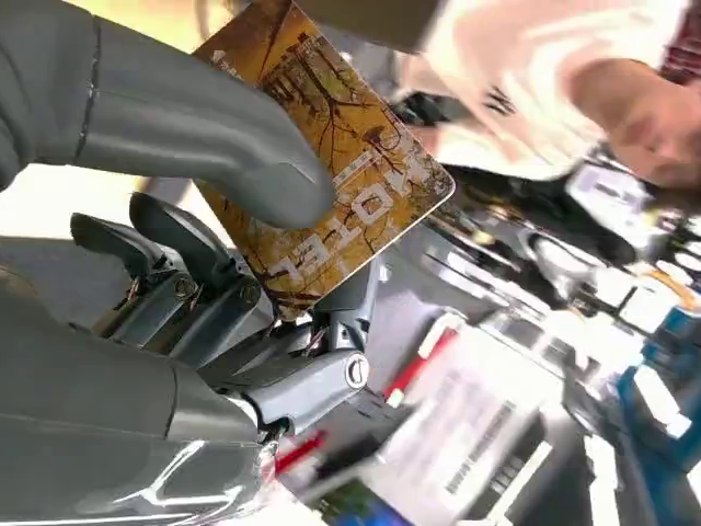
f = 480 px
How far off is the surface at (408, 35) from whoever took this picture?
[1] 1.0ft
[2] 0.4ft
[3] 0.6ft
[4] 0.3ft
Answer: 1
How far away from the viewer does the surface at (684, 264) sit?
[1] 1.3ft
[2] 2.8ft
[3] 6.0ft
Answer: 3
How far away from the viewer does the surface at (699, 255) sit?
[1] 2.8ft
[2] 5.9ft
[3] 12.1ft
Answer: 2
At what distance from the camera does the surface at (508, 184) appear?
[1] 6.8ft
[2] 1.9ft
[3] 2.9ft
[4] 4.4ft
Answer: 1
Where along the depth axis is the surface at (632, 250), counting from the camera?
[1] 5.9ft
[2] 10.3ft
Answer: 1
